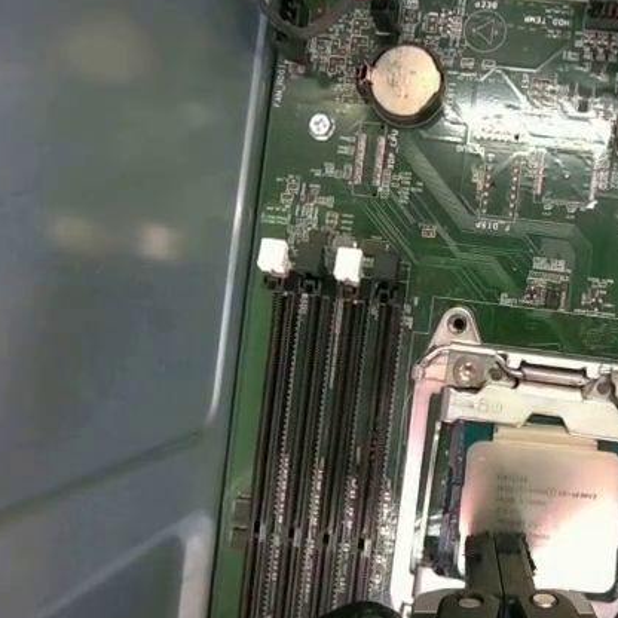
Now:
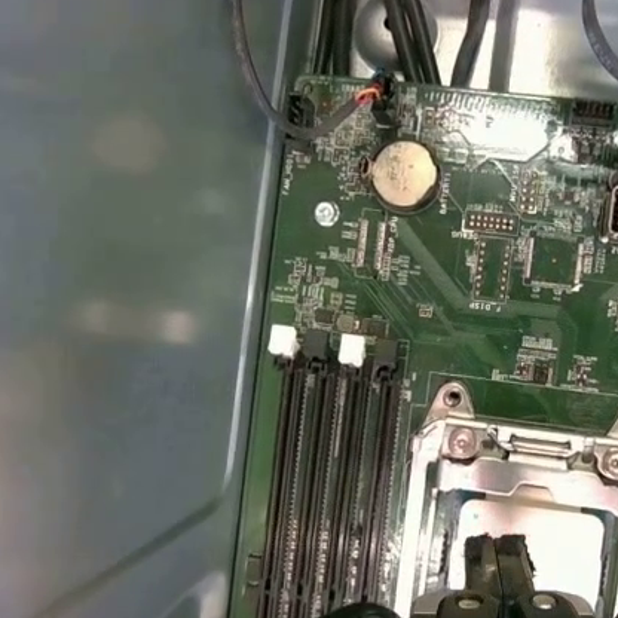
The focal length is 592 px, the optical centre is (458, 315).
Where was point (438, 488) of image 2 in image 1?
[442, 419]
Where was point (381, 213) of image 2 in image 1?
[380, 126]
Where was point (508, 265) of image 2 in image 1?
[518, 181]
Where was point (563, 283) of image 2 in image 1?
[577, 199]
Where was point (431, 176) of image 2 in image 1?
[435, 82]
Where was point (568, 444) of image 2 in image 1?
[583, 372]
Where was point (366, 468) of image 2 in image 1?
[363, 401]
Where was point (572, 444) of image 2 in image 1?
[588, 372]
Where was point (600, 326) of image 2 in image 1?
[617, 246]
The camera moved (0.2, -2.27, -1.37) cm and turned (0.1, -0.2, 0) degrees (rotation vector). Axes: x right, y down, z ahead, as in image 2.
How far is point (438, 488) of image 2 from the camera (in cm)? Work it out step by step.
In image 1: (442, 419)
Lens distortion: small
Corrected for the turn = (442, 419) rotated by (-0.1, 0.2, 0) degrees = (444, 420)
Disparity in y = 420 − 488 = -68 px
Pixels from centre = 420 − 315 = 105 px
Depth = (focal length × move down − pixels from centre × move ahead) / disparity = (592 × (-2.27) − 105 × (-1.37)) / (-68) = (-1343.84 − (-143.85)) / (-68) = -1199.99 / (-68) = 17.6 cm
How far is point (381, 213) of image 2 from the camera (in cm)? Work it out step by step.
In image 1: (380, 126)
Lens distortion: small
Corrected for the turn = (380, 126) rotated by (-0.1, 0.2, 0) degrees = (382, 127)
Disparity in y = 127 − 213 = -86 px
Pixels from centre = 127 − 315 = -188 px
Depth = (focal length × move down − pixels from centre × move ahead) / disparity = (592 × (-2.27) − (-188) × (-1.37)) / (-86) = (-1343.84 − 257.56) / (-86) = -1601.4 / (-86) = 18.6 cm
